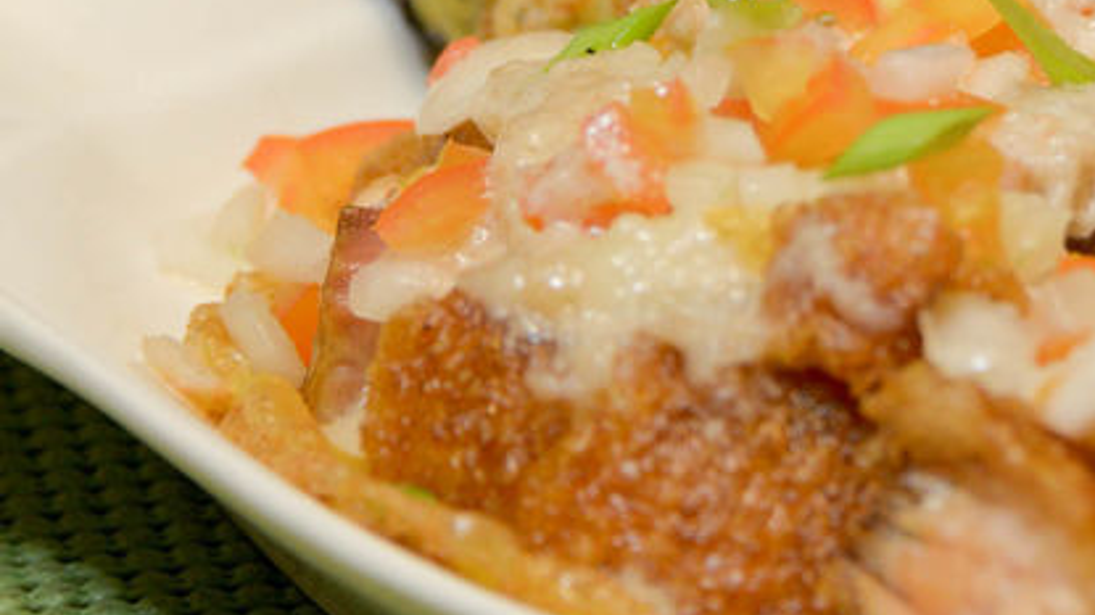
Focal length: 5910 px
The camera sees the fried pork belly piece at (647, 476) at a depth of 18 inches.
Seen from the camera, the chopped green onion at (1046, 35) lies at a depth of 19 inches.
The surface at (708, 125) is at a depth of 19 inches.
